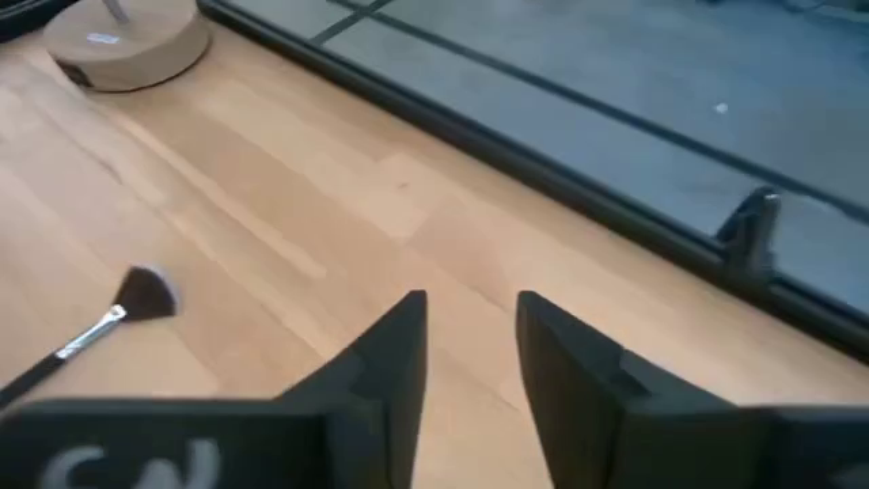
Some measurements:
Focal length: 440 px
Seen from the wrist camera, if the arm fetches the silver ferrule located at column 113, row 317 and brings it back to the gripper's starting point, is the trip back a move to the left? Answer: No.
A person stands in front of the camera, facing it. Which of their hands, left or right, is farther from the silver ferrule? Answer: Left.
